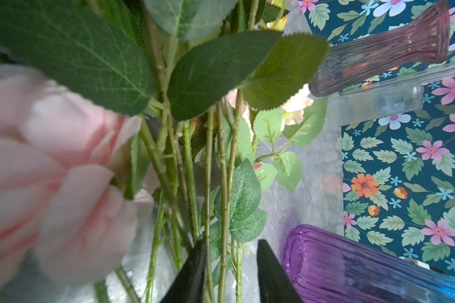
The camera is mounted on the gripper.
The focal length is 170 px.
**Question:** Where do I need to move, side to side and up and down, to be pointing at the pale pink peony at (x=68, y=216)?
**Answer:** left by 4.9 centimeters / up by 4.9 centimeters

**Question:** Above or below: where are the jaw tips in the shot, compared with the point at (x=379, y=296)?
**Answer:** above

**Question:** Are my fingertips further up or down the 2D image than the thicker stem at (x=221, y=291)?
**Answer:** up

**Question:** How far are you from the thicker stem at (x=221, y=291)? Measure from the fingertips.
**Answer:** 5.2 centimeters

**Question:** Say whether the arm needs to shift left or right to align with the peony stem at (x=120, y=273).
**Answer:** left

